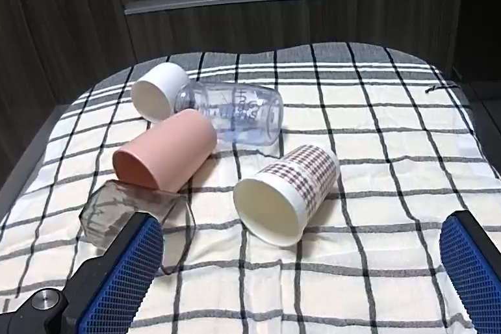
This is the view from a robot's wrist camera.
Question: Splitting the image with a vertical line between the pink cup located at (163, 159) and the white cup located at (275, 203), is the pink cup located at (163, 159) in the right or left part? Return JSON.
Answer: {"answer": "left"}

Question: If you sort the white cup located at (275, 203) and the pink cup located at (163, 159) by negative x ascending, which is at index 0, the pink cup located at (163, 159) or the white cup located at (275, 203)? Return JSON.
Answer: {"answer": "the white cup"}

